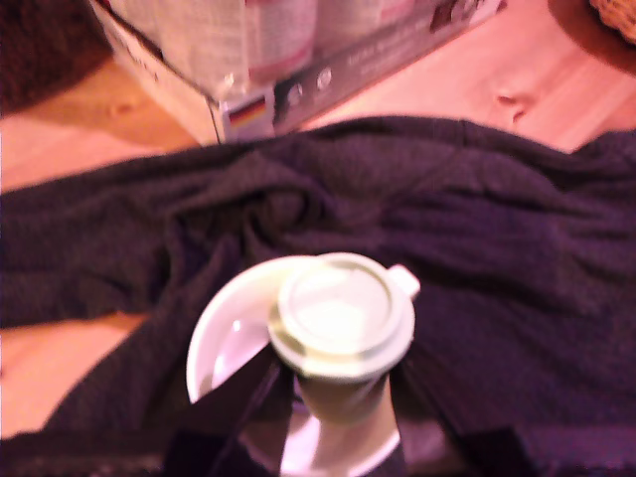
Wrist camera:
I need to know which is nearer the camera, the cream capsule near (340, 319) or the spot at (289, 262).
cream capsule near (340, 319)
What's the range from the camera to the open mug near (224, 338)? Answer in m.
0.165
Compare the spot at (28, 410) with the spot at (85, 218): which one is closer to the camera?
spot at (28, 410)
